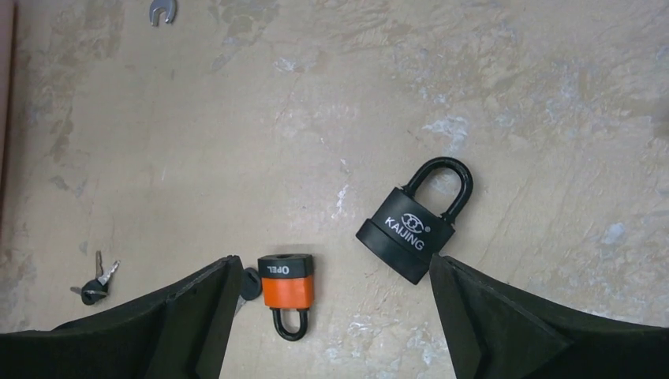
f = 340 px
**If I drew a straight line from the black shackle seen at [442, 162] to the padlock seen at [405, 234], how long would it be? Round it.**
About 6 centimetres

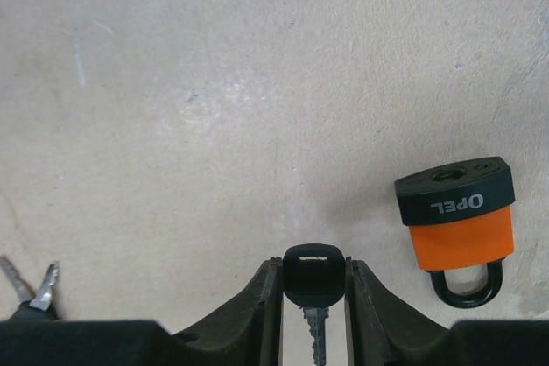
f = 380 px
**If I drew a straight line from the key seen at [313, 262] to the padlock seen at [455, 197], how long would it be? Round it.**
About 6 centimetres

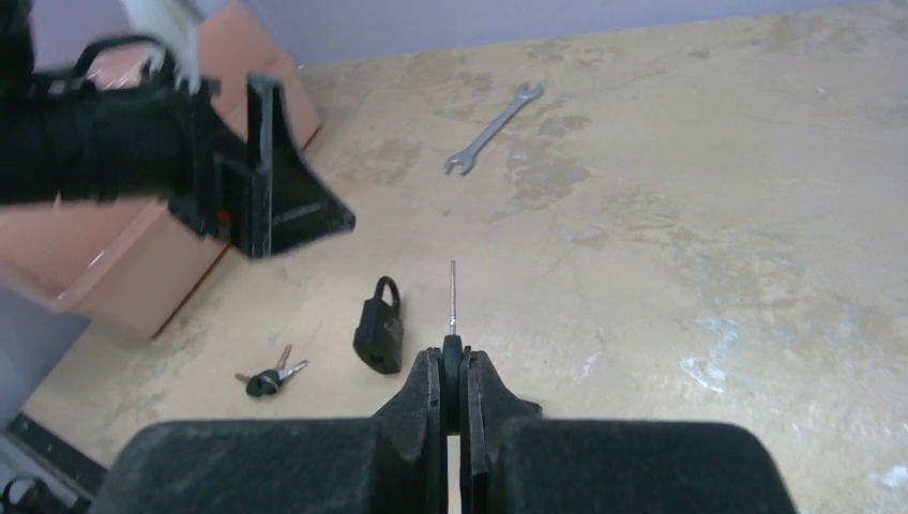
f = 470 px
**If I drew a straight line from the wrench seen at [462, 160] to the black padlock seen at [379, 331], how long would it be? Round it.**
About 25 centimetres

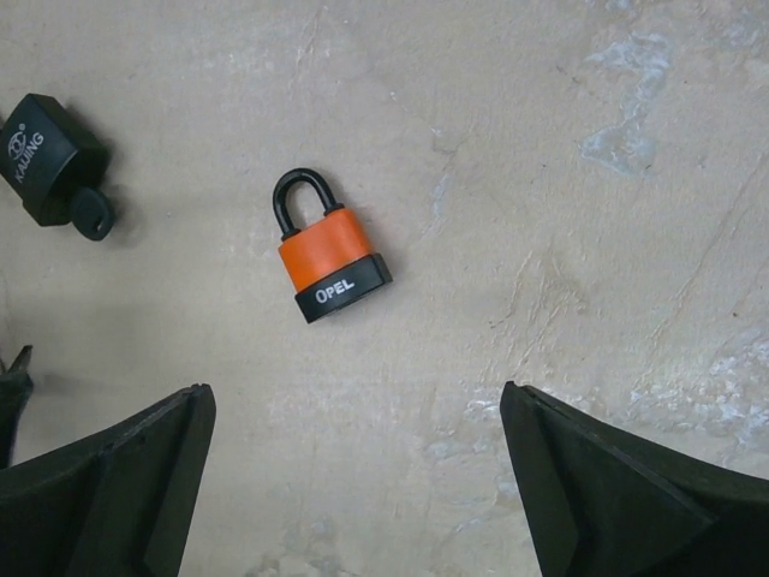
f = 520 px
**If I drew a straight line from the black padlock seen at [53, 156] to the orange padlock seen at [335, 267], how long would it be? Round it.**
About 16 centimetres

